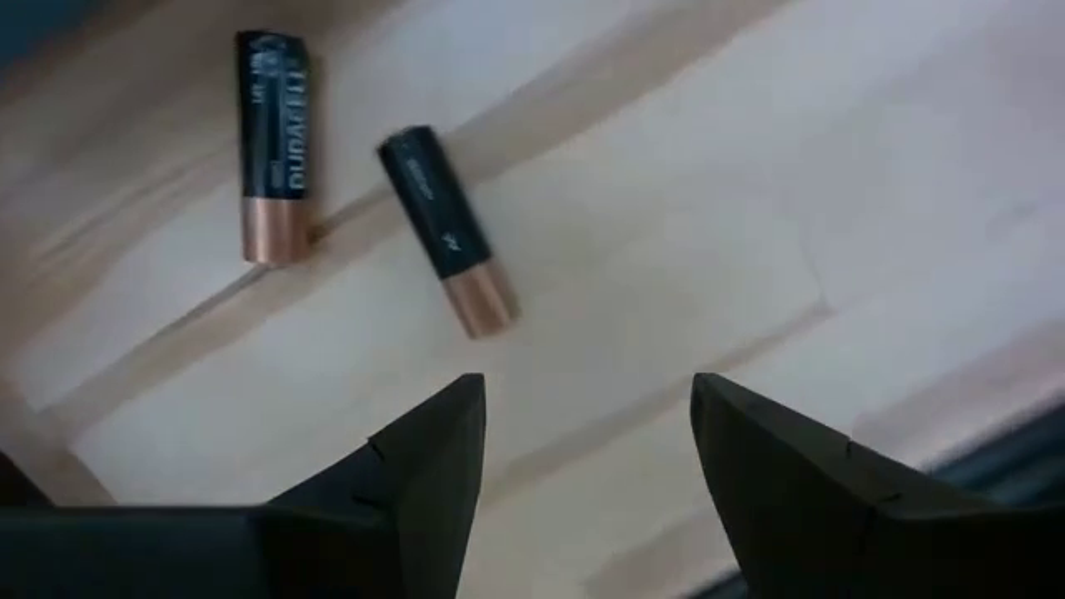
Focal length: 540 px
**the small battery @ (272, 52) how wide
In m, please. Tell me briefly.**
The small battery @ (272, 52) is approximately 0.015 meters in width.

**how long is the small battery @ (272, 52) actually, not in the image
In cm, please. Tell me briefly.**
At full length, the small battery @ (272, 52) measures close to 5.3 centimeters.

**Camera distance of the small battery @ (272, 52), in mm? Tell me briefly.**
From the viewpoint of this photo, the small battery @ (272, 52) is 120 millimeters away.

